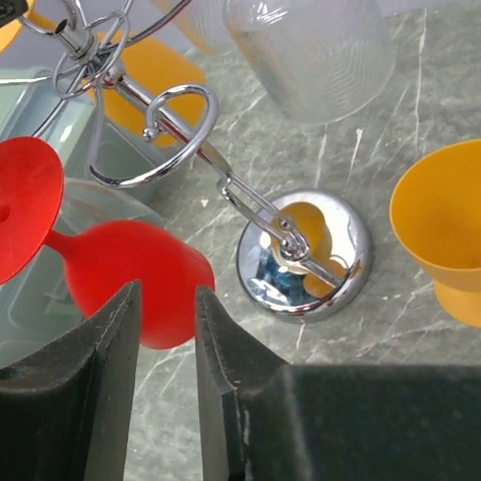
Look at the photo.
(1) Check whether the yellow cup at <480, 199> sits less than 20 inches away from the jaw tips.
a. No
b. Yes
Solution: b
